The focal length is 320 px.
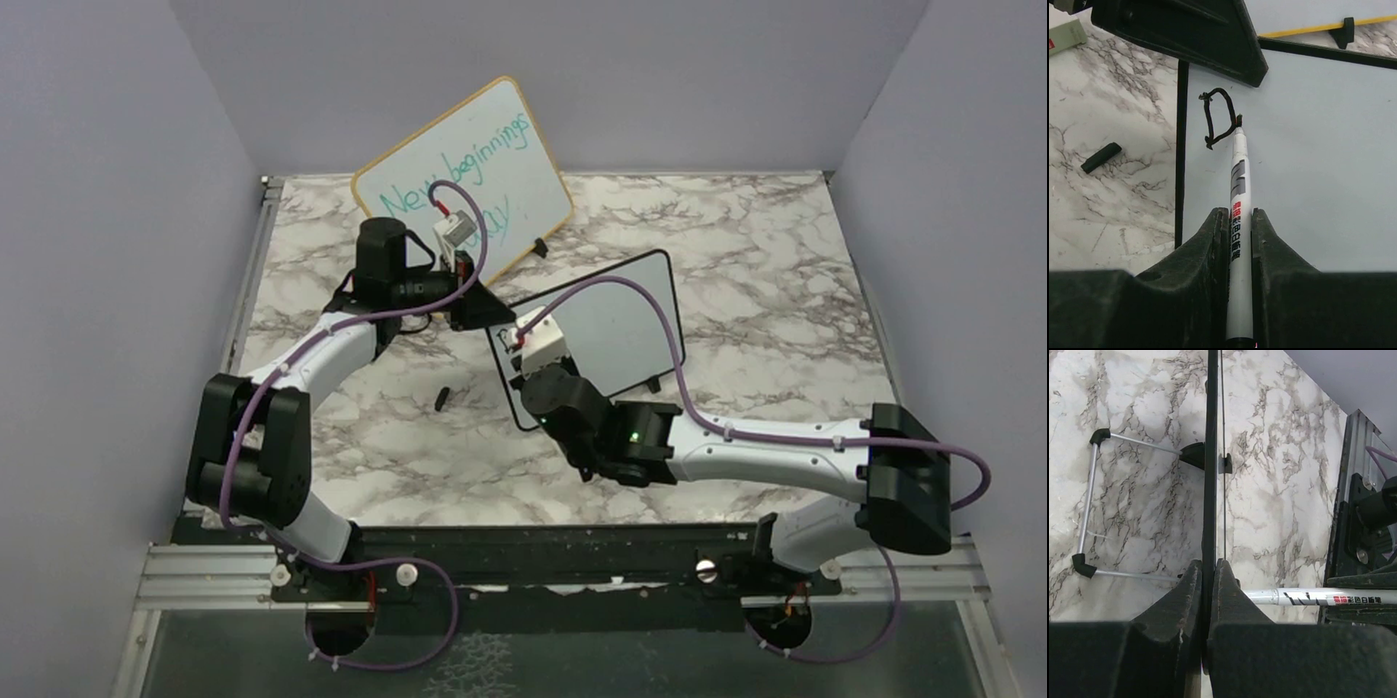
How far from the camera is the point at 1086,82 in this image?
363 millimetres

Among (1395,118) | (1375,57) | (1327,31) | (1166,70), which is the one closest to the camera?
(1375,57)

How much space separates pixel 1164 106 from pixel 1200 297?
1.047ft

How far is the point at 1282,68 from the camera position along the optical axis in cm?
17.2

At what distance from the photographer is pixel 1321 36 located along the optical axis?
1.363 feet

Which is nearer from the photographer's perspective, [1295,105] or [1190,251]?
[1190,251]

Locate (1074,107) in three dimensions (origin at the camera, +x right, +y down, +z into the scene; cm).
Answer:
(-15.9, -7.1, 35.2)

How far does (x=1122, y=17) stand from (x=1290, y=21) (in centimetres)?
28.8

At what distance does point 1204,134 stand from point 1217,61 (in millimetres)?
49

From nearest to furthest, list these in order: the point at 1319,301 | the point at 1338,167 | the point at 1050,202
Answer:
the point at 1319,301 → the point at 1338,167 → the point at 1050,202

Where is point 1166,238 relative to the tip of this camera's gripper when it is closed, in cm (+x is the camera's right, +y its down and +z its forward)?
(-6.4, 4.3, 16.5)

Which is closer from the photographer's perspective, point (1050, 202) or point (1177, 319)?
point (1177, 319)

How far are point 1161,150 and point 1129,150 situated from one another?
0.033 meters

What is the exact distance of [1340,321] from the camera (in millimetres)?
29

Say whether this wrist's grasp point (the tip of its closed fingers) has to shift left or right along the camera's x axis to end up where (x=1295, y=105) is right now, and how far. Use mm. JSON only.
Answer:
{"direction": "right", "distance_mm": 34}

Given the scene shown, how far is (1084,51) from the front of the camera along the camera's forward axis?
37.6 cm

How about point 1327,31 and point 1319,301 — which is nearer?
point 1319,301

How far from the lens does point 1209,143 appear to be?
204 mm

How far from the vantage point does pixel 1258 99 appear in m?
0.184

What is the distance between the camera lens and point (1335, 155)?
204 millimetres

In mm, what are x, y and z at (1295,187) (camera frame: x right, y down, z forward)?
(52, 10, 220)

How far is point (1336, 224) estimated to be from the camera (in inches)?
9.45

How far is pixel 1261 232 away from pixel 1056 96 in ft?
1.074

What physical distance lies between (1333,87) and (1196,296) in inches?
6.06

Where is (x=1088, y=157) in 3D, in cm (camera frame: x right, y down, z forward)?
(-13.6, -1.7, 33.4)

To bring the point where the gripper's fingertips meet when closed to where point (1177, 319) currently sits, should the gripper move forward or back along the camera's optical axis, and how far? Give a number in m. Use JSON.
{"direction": "back", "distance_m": 0.098}

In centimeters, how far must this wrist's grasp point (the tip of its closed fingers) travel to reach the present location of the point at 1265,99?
7.5
